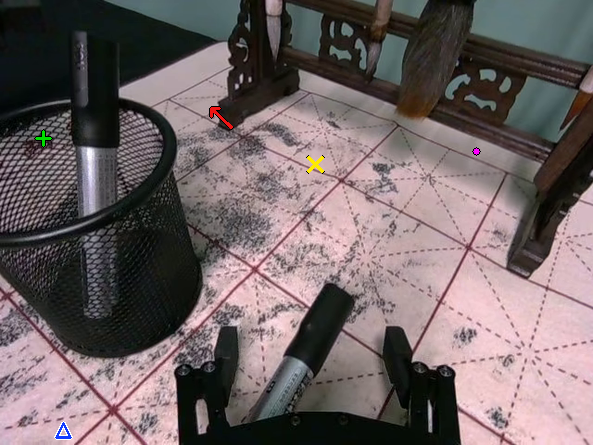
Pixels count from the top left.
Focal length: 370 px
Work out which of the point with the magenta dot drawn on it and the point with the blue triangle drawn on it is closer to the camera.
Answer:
the point with the blue triangle drawn on it
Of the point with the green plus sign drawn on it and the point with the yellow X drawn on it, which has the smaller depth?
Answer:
the point with the green plus sign drawn on it
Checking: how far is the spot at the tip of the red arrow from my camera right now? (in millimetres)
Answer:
approx. 353 millimetres
